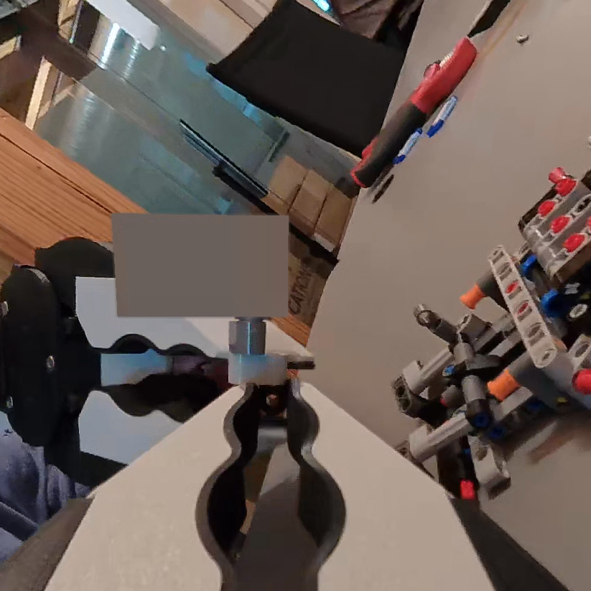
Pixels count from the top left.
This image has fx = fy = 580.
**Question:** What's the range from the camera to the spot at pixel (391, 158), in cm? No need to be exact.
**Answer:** around 69 cm

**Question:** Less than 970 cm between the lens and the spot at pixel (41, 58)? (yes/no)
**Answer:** yes

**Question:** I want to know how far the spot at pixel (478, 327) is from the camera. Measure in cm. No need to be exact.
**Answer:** around 25 cm

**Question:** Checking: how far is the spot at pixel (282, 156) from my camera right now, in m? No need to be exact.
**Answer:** around 4.63 m

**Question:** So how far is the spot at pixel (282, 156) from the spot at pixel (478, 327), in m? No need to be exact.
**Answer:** around 4.48 m

